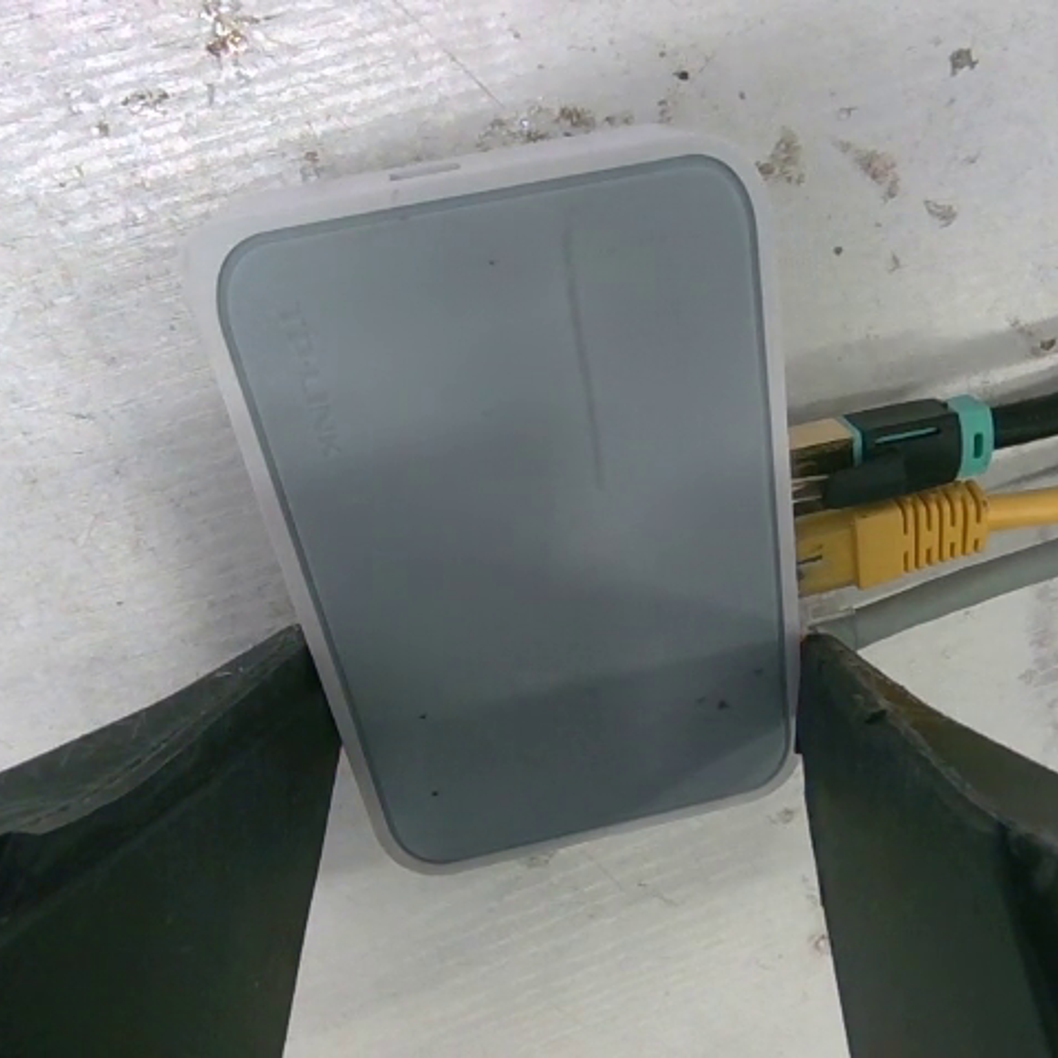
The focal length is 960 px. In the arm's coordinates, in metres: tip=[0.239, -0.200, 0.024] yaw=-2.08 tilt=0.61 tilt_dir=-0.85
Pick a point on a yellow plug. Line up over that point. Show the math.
Yellow plug: at (865, 545)
Going straight down, the gripper lands at: (563, 649)
Offset right in the picture ≈ 0.045 m
Offset up in the picture ≈ 0.017 m
Picture right, in the arm's axes = (cos(yaw), sin(yaw)) = (cos(-2.08), sin(-2.08)) = (-0.487, -0.873)
Picture up, in the arm's axes = (-sin(yaw), cos(yaw)) = (0.873, -0.487)
Move = offset right × picture right + offset up × picture up = 0.045 × (-0.487, -0.873) + 0.017 × (0.873, -0.487) = (-0.007, -0.048) m
Goal = tip + move = (0.239, -0.200) + (-0.007, -0.048) = (0.232, -0.248) m
Length of the move = √((-0.007)² + (-0.048)²) = 0.049 m
Lined up already (within 0.02 m)? 0.049 ≥ 0.02, so no
